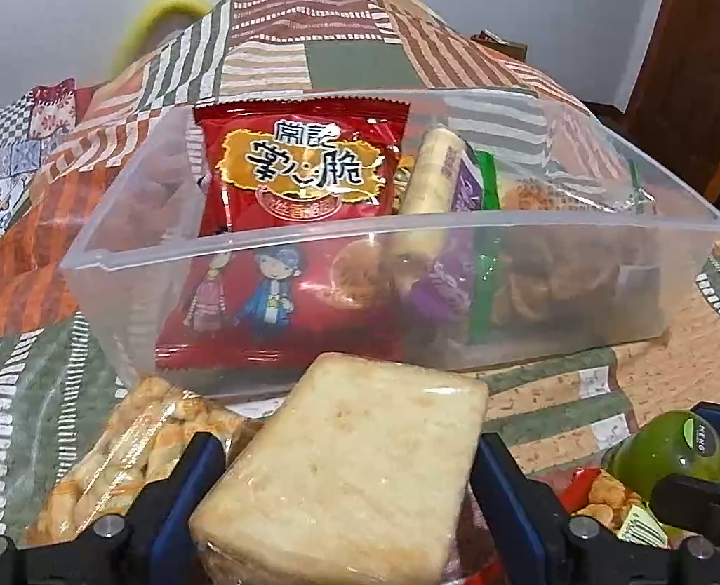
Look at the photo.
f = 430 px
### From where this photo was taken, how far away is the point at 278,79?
0.368 meters

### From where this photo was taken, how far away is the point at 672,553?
0.058 meters

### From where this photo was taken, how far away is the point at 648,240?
0.139 meters

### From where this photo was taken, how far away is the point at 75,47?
1.018 meters

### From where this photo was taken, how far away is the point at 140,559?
0.061 meters

